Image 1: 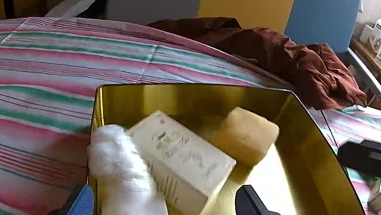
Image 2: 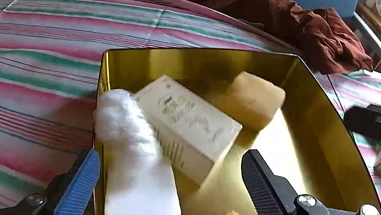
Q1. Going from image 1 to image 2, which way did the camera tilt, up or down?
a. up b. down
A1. b.

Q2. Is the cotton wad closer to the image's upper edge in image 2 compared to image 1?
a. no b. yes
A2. b.

